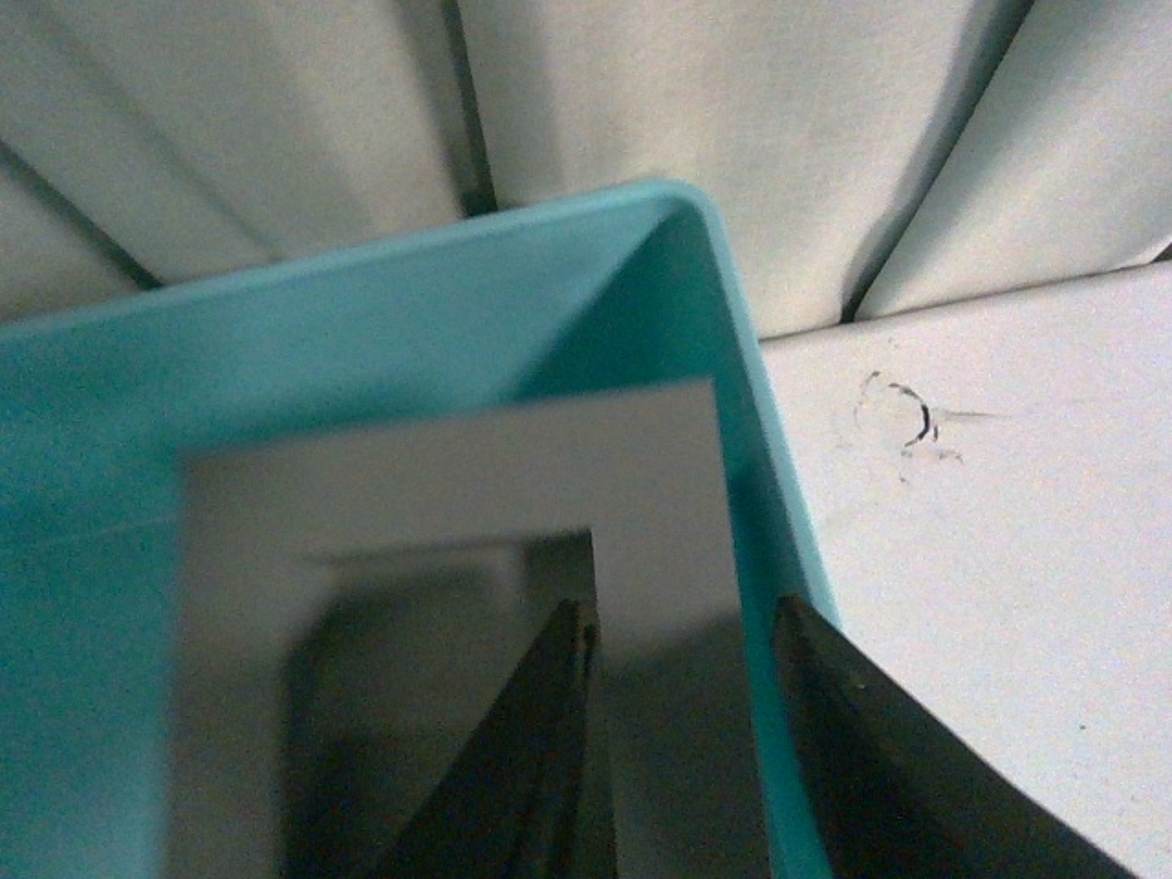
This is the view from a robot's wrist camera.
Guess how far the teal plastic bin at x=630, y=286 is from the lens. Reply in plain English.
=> Estimated at 18.1 centimetres.
